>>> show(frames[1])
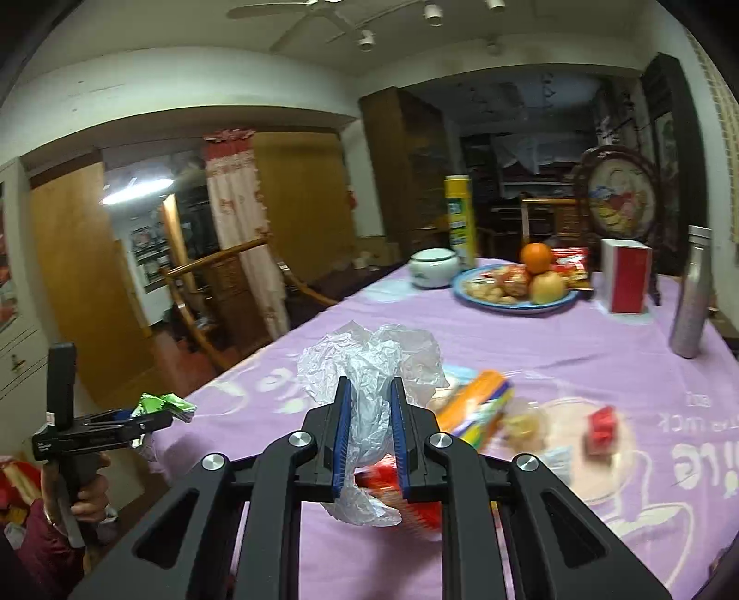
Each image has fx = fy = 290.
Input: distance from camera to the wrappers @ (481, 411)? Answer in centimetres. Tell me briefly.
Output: The wrappers @ (481, 411) sits about 25 cm away.
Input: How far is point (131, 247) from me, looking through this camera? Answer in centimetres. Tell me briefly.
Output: 340 cm, roughly.
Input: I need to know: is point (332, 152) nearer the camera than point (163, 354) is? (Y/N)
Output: Y
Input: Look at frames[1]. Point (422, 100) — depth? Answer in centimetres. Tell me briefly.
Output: Looks like 237 cm.
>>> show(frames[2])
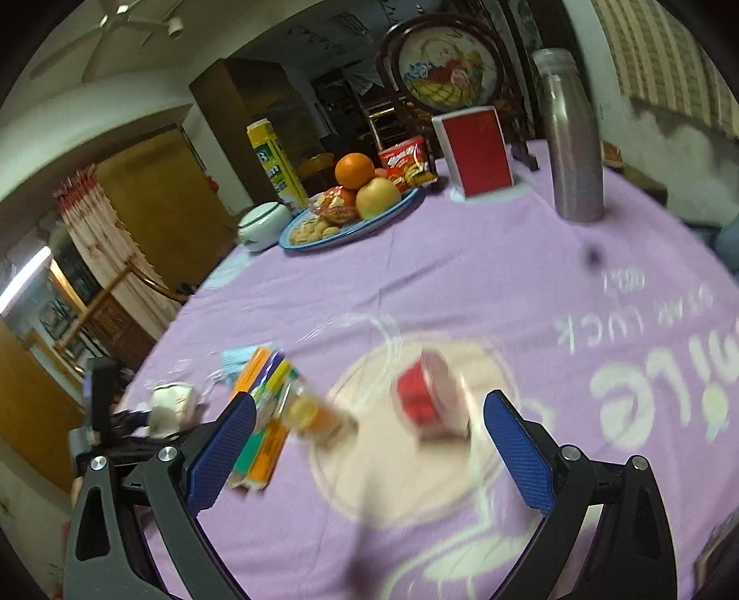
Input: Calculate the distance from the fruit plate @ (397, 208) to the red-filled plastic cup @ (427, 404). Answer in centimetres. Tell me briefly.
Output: About 36 cm apart.
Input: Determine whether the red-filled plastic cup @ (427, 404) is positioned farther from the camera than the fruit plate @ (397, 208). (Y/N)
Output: N
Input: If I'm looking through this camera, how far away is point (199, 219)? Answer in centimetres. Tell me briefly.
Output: The depth is 203 cm.
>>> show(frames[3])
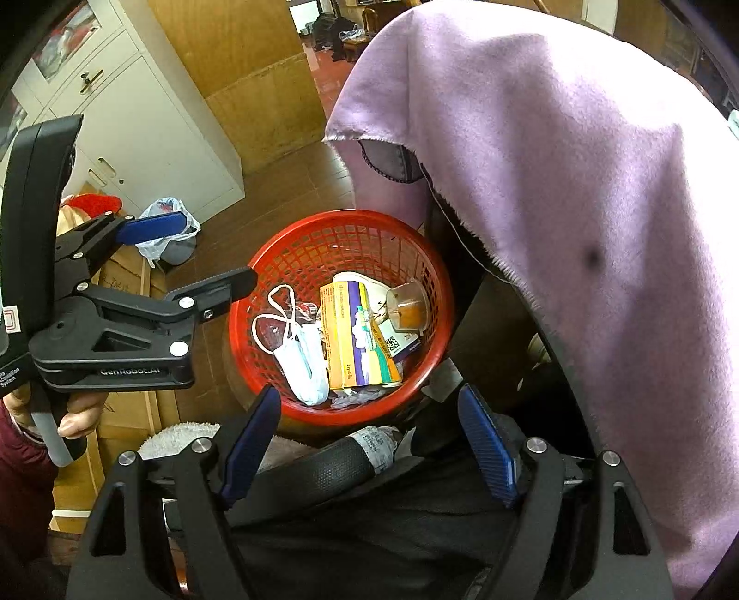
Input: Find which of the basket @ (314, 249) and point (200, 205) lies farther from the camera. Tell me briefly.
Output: Point (200, 205) lies farther out.
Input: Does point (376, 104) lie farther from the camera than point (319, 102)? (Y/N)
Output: N
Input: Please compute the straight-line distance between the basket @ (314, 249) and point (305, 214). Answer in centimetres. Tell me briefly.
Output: About 80 cm, straight-line.
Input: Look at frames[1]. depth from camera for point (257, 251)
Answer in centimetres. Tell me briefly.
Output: About 190 cm.
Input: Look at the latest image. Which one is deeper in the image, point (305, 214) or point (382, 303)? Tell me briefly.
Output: I'd go with point (305, 214).
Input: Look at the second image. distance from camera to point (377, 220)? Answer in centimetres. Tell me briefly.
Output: About 43 cm.
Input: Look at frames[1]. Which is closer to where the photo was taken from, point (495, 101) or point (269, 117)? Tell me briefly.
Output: Going with point (269, 117).
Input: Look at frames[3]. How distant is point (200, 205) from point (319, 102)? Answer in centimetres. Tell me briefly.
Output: The distance is about 79 cm.
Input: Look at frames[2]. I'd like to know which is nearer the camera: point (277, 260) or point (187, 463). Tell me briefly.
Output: Point (187, 463) is nearer the lens.
